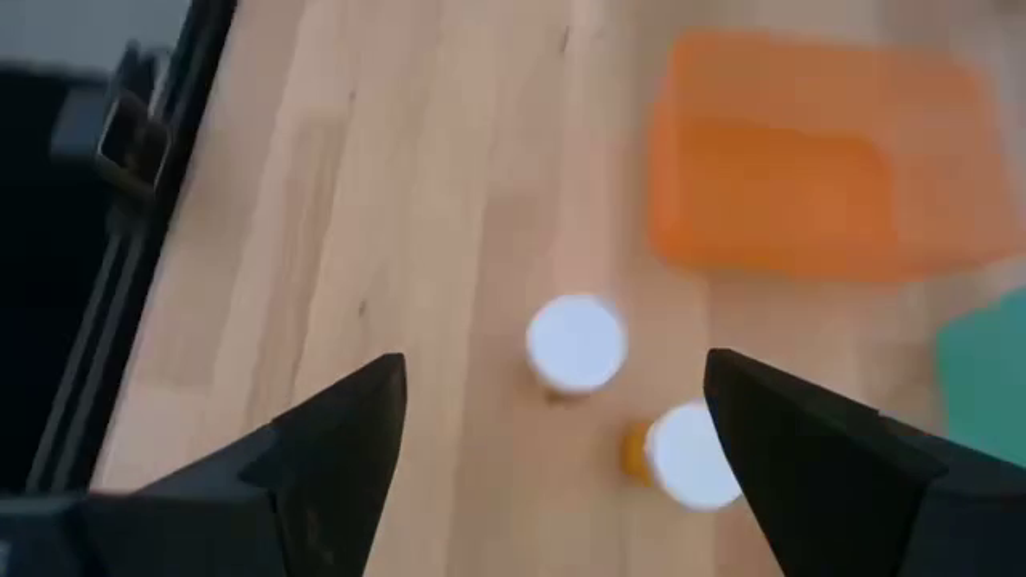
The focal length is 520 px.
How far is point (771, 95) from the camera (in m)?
0.326
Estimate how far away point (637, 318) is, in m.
0.309
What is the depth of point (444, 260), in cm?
31.0
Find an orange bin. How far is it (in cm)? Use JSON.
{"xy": [828, 175], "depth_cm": 34.7}
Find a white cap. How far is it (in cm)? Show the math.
Pixel: (574, 330)
Opposite edges: (526, 344), (626, 344)
Size in the image = 626 − 526 = 100 px
Real size ≈ 4.6 cm
Distance = focal length × real size ÷ size in the image = 520 × 4.6 ÷ 100 = 23.9 cm
